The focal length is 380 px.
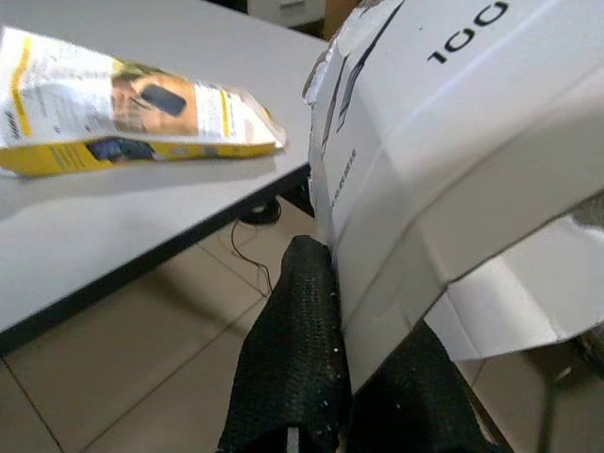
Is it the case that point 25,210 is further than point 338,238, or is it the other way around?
point 25,210

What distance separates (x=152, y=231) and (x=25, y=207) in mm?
80

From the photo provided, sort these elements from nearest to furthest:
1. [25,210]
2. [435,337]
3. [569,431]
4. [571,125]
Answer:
[571,125], [435,337], [25,210], [569,431]

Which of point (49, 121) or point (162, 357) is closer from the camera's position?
point (49, 121)

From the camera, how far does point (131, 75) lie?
0.796ft

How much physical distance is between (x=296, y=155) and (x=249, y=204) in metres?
0.058

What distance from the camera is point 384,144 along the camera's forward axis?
6.9cm

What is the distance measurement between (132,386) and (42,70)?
2.654 feet

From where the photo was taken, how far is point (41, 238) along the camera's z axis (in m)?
0.209

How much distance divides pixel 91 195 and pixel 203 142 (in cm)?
7.8

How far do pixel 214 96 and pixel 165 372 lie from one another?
788mm

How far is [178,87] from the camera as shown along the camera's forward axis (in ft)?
0.827

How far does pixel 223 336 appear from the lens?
0.939m

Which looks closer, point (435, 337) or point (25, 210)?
point (435, 337)

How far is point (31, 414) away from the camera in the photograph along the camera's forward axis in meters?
0.801

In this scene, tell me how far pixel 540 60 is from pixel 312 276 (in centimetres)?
4.9

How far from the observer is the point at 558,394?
35.26 inches

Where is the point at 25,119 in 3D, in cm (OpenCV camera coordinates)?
(-16.2, -6.0, 22.2)

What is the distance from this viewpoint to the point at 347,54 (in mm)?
108

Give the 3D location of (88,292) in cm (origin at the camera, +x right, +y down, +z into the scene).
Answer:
(-10.9, 3.6, 19.3)

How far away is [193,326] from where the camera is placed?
0.957 metres

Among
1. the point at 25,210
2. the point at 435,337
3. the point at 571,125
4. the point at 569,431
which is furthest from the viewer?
the point at 569,431

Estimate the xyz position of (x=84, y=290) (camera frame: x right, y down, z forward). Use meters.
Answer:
(-0.110, 0.034, 0.191)
